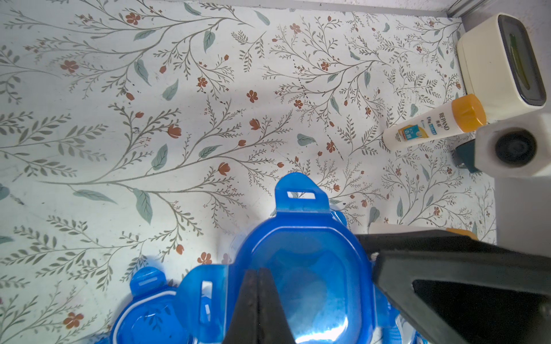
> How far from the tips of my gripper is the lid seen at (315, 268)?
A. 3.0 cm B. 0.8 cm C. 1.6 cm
A
